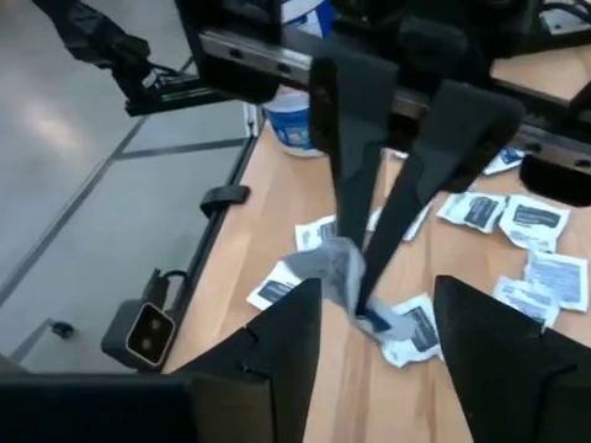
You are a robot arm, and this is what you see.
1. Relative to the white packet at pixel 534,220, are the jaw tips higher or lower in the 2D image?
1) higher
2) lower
2
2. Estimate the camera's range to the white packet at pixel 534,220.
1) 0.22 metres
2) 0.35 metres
2
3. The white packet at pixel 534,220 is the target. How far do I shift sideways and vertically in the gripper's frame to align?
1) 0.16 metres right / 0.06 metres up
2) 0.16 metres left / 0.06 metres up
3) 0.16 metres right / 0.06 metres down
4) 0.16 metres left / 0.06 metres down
3
